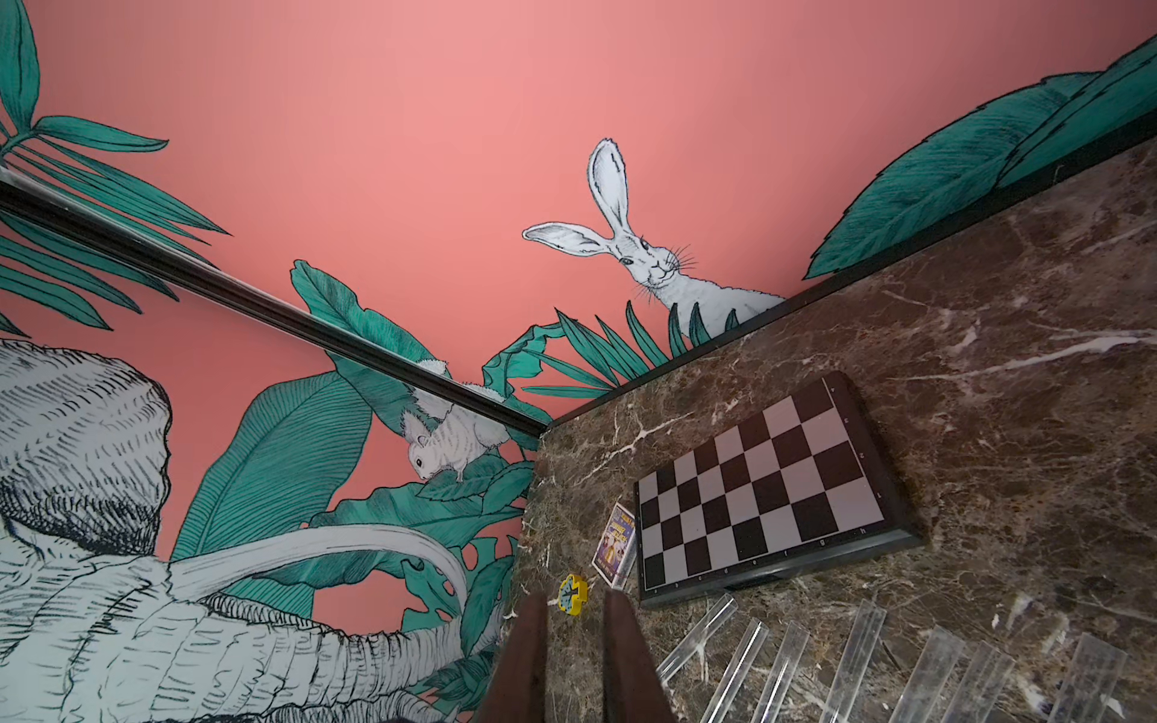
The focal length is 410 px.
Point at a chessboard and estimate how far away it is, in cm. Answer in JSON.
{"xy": [781, 500], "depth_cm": 37.0}
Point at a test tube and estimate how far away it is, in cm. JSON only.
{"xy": [745, 654], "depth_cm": 37.0}
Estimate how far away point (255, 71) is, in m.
0.42
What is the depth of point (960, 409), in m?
0.31
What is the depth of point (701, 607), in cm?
42.9
